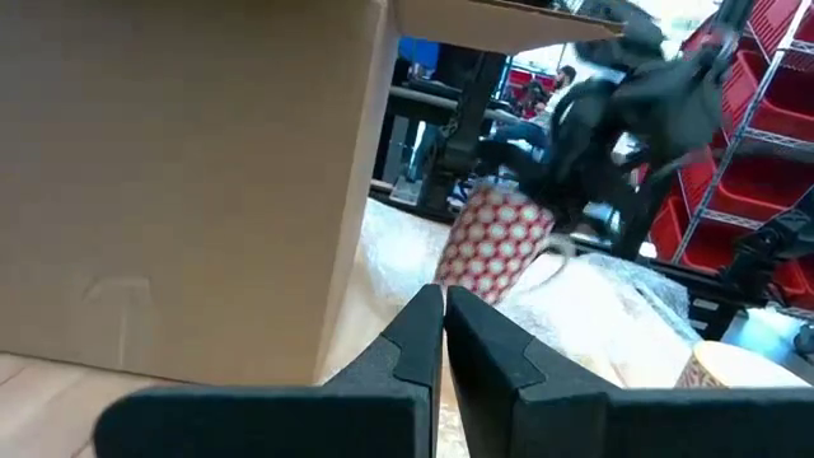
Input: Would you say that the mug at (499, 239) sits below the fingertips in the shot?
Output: No.
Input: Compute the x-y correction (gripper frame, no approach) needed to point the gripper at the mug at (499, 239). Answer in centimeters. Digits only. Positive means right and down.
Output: [6.9, 7.8]
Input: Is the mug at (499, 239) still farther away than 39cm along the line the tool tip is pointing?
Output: No.
